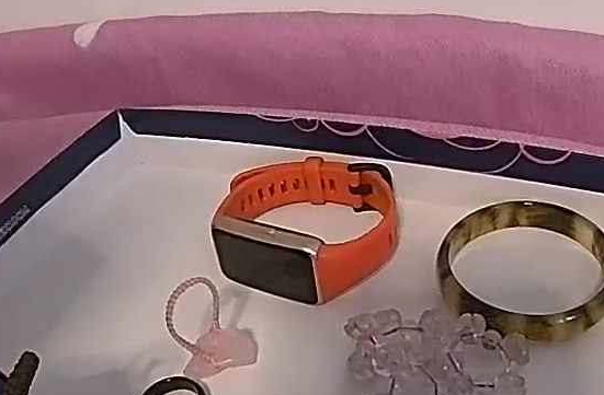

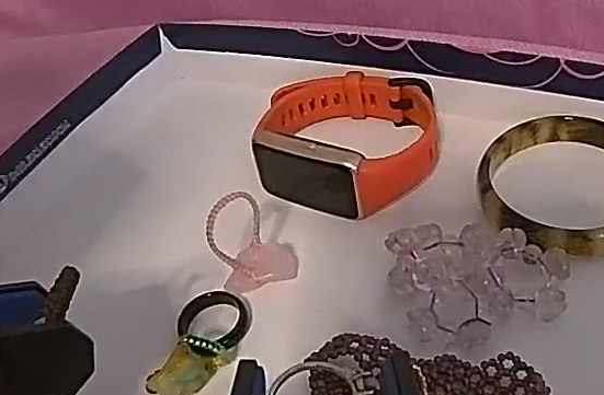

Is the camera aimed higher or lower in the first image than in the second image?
higher
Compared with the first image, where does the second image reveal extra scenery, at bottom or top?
bottom
